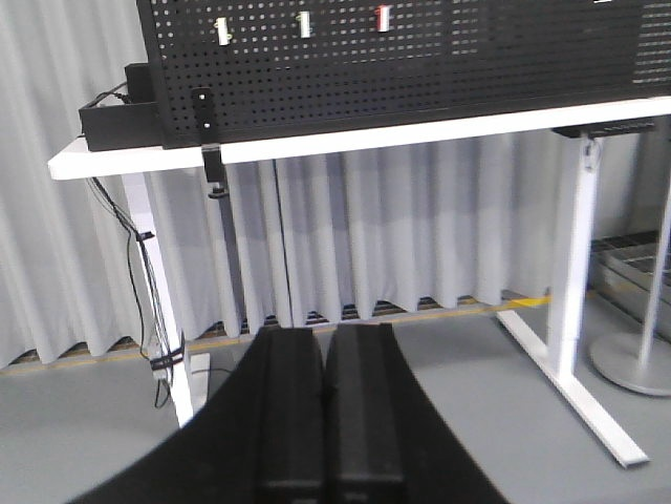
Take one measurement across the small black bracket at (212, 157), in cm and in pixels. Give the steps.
Actual size ≈ 17.9 cm
Opposite edges: (200, 88), (219, 197)
Apparent size = √((219 − 200)² + (197 − 88)²) = 111 px
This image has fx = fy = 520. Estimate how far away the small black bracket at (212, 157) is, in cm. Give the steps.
Distance from the camera = focal length × actual size ÷ apparent size = 520 × 17.9 ÷ 111 = 83.9 cm
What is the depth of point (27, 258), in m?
1.628
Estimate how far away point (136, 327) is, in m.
1.774
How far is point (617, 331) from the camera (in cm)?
172.6
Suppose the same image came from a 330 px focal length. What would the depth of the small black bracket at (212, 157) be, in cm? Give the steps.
Distance from the camera = focal length × actual size ÷ apparent size = 330 × 17.9 ÷ 111 = 53.2 cm
